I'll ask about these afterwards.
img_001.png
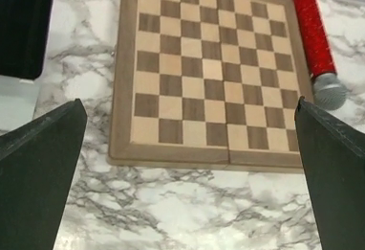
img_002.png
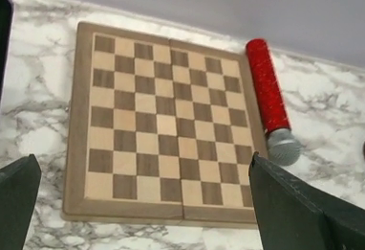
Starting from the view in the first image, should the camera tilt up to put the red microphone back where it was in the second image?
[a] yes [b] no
a

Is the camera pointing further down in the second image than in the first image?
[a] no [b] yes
a

